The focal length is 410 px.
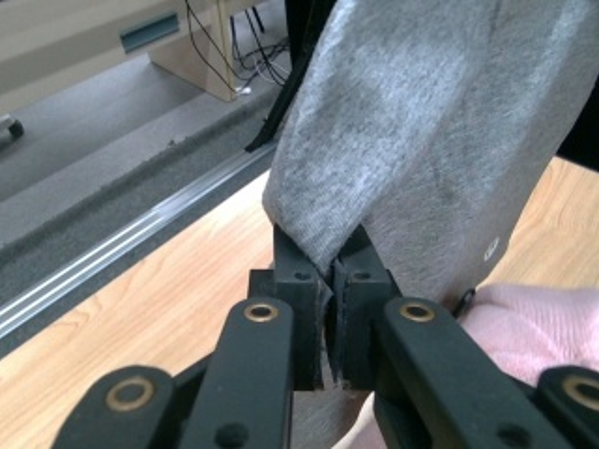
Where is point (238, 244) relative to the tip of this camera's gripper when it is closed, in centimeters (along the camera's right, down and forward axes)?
(-6.6, 1.3, 30.3)

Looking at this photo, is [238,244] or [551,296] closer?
[551,296]

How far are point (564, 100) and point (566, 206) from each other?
1.086 ft

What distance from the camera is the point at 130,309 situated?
36.6 centimetres

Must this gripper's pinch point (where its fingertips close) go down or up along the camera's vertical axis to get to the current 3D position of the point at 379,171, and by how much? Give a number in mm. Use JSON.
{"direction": "up", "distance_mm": 20}

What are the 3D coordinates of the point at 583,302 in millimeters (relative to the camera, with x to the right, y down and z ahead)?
(107, 30, 160)

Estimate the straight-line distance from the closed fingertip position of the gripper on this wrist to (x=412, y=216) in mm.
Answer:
56

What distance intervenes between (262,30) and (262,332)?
2243mm

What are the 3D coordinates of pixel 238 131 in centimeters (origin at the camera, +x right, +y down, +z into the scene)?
(-23.2, -35.0, 152.2)

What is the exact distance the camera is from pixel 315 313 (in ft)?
0.288

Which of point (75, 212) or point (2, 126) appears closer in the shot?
point (75, 212)

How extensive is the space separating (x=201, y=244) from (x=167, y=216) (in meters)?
0.875

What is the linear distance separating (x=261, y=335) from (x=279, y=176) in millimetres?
43

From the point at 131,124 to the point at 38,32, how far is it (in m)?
0.537

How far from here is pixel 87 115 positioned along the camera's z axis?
62.61 inches

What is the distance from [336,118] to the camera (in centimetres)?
9.4

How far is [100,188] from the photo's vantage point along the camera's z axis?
131.1cm

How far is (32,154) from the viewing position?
1.427 meters

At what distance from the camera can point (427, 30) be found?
97 mm

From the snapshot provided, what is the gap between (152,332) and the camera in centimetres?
35.1

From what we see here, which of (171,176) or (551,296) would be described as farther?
(171,176)

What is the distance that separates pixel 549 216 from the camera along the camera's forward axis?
44.2 centimetres

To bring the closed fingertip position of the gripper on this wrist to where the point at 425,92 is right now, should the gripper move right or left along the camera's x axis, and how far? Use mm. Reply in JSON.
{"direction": "right", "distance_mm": 28}

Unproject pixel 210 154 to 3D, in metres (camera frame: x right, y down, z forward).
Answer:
(-0.319, -0.250, 1.433)

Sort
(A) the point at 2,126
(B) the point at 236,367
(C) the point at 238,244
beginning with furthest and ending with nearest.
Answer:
(A) the point at 2,126, (C) the point at 238,244, (B) the point at 236,367

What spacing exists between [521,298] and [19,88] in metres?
1.285

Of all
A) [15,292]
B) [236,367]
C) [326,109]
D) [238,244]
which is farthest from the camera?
[15,292]
